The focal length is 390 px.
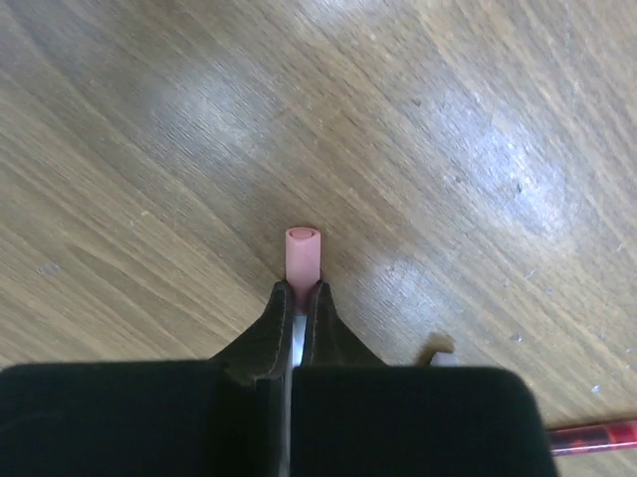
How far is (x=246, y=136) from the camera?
12.9cm

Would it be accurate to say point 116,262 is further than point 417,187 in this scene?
Yes

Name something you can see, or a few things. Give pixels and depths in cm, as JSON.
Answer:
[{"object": "pink-capped marker", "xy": [303, 250], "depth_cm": 13.7}]

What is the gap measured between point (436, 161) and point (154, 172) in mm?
96

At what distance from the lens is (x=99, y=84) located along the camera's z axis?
0.125m

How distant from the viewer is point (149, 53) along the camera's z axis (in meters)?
0.120

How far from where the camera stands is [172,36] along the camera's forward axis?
117 mm

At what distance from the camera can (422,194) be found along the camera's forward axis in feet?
0.435

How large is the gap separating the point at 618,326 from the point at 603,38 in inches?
4.14

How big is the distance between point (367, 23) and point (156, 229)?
3.99 inches

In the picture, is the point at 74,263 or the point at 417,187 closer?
the point at 417,187

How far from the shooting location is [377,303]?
153 millimetres

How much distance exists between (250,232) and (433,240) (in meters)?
0.066

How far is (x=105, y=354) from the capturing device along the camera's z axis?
0.177 meters

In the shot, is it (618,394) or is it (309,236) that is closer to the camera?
(309,236)

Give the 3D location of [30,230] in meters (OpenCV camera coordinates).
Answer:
(-0.114, -0.004, 0.151)

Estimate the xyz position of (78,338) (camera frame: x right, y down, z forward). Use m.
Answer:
(-0.110, 0.044, 0.174)

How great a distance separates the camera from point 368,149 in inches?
5.01
